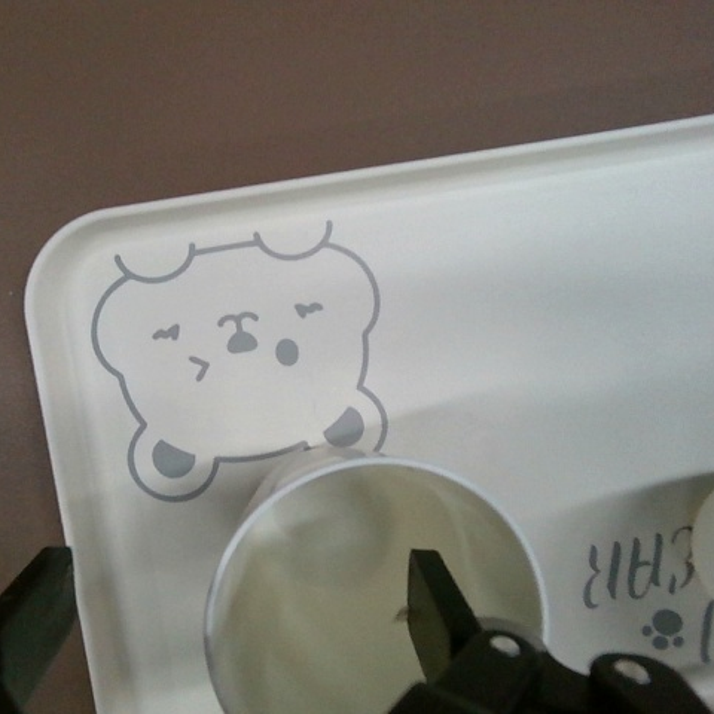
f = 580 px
The alignment correction needed for the tray located at (540, 298) in the gripper frame is 10.8 centimetres to the right and 8.2 centimetres up.
The gripper's remaining advance to be level with the tray located at (540, 298) is 5.7 centimetres.
